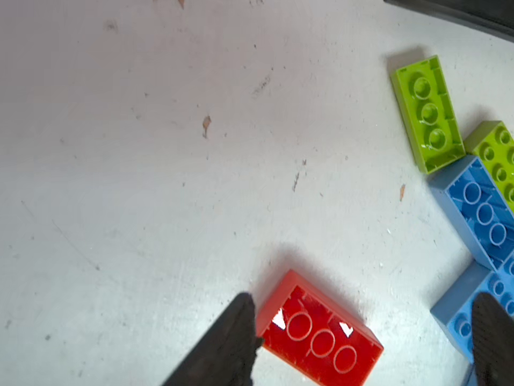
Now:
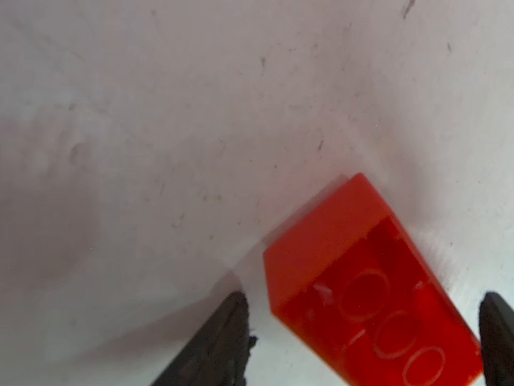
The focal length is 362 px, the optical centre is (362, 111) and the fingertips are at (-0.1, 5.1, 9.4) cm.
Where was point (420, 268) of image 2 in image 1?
[323, 306]
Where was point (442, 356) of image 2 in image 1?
[354, 350]
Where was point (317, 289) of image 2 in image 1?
[274, 327]
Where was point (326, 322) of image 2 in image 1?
[283, 343]
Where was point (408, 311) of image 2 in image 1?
[326, 329]
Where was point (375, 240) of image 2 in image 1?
[296, 297]
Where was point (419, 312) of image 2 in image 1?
[333, 329]
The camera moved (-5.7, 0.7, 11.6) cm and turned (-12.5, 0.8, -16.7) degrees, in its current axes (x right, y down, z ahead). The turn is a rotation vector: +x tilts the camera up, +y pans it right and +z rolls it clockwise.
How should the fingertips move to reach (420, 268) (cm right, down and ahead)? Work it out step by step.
Same point in image 1: (323, 306)
Lens distortion: small
With the camera's turn undone = (323, 306) rotated by (12.5, -0.8, 16.7) degrees = (282, 197)
Shift in x = 282 − 420 = -138 px
Pixels from centre = 282 − 362 = -80 px
Depth = (focal length × move right − pixels from centre × move ahead) / shift = (362 × (-5.7) − (-80) × 11.6) / (-138) = (-2063.4 − (-928)) / (-138) = -1135.4 / (-138) = 8.2 cm
Right of the camera ≈ 1.3 cm
Down from the camera ≈ 3.3 cm
Offset = (right, down, depth) − fingertips = (1.3, 3.3, 8.2) − (-0.1, 5.1, 9.4) = (1.4, -1.8, -1.2) cm
If I closed now, would that point be between the fingertips? no
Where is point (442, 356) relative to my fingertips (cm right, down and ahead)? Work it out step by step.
Same point in image 1: (354, 350)
Lens distortion: small
With the camera's turn undone = (354, 350) rotated by (12.5, -0.8, 16.7) degrees = (299, 239)
Shift in x = 299 − 442 = -143 px
Pixels from centre = 299 − 362 = -63 px
Depth = (focal length × move right − pixels from centre × move ahead) / shift = (362 × (-5.7) − (-63) × 11.6) / (-143) = (-2063.4 − (-730.8)) / (-143) = -1332.6 / (-143) = 9.3 cm
Right of the camera ≈ 2.1 cm
Down from the camera ≈ 5.9 cm
Offset = (right, down, depth) − fingertips = (2.1, 5.9, 9.3) − (-0.1, 5.1, 9.4) = (2.2, 0.8, -0.1) cm
If I closed now, would that point be between the fingertips? maybe
